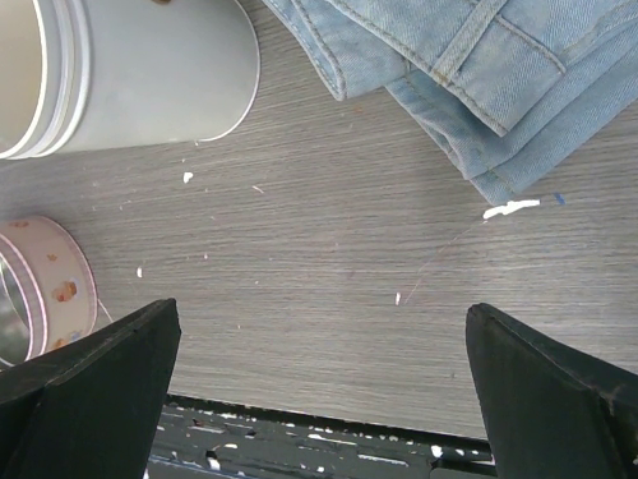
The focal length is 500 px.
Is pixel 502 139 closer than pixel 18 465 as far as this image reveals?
No

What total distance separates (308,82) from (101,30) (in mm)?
131

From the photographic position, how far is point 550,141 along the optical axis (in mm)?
245

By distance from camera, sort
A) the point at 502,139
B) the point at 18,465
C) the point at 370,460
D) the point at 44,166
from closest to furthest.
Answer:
the point at 18,465 < the point at 502,139 < the point at 370,460 < the point at 44,166

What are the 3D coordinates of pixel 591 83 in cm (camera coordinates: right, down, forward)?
(12.9, -7.4, 23.5)

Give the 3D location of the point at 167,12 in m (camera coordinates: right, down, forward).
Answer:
(-0.080, -0.120, 0.267)

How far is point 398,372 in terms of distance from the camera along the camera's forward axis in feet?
1.11

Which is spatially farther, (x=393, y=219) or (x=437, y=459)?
(x=437, y=459)

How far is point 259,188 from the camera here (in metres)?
0.36

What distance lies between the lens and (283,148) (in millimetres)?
341

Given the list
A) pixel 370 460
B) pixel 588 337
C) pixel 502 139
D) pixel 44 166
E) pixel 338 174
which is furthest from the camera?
pixel 44 166

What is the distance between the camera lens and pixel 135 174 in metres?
0.41

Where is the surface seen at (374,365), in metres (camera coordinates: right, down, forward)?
(0.039, 0.088, 0.346)

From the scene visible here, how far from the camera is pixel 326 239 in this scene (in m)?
0.34

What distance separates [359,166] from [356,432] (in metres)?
0.20

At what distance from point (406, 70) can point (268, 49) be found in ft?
0.34

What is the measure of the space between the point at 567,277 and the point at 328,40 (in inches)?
7.30

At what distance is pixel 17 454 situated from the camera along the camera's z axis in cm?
7.3

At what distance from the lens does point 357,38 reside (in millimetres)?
268

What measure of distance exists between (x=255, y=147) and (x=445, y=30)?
15.2 cm

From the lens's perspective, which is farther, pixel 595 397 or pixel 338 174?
pixel 338 174

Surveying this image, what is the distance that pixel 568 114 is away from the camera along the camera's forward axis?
240 millimetres

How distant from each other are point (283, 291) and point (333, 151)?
111mm
